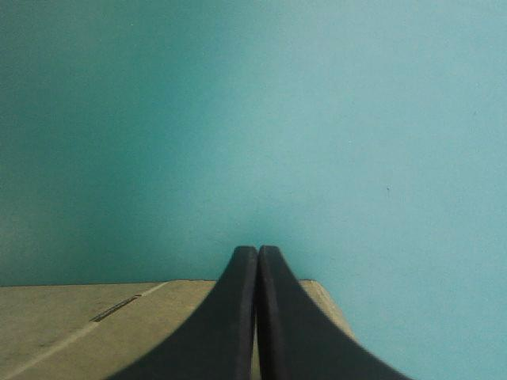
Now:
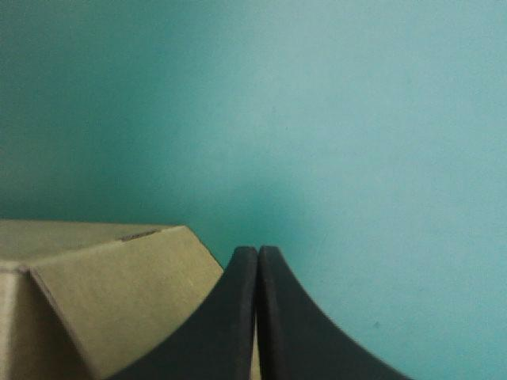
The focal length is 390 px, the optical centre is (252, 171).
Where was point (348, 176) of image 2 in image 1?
[331, 274]
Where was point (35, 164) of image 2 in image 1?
[25, 247]
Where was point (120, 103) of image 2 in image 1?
[112, 191]
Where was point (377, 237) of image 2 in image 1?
[358, 339]
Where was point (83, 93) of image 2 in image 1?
[78, 180]
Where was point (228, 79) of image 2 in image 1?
[218, 172]
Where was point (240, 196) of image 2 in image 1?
hidden
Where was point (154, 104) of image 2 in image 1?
[145, 194]
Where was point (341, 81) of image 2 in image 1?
[326, 180]
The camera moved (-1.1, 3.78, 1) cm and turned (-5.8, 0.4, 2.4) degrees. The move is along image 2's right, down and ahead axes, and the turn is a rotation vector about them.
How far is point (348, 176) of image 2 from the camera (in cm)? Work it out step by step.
Match in image 1: (331, 274)
Lens distortion: small
With the camera's turn undone = (331, 274) rotated by (5.8, -0.4, -2.4) degrees = (330, 229)
Parallax in y = 229 - 176 = 53 px
Pixels from centre = 229 - 171 = 58 px
Depth = (focal length * move down - pixels from centre * move ahead) / parallax = (390 * 3.78 - 58 * 1) / 53 = (1474.2 - 58) / 53 = 1416.2 / 53 = 26.7 cm
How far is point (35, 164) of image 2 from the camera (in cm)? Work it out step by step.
Match in image 1: (25, 247)
Lens distortion: small
With the camera's turn undone = (25, 247) rotated by (5.8, -0.4, -2.4) degrees = (27, 216)
Parallax in y = 216 - 164 = 52 px
Pixels from centre = 216 - 171 = 45 px
Depth = (focal length * move down - pixels from centre * move ahead) / parallax = (390 * 3.78 - 45 * 1) / 52 = (1474.2 - 45) / 52 = 1429.2 / 52 = 27.5 cm
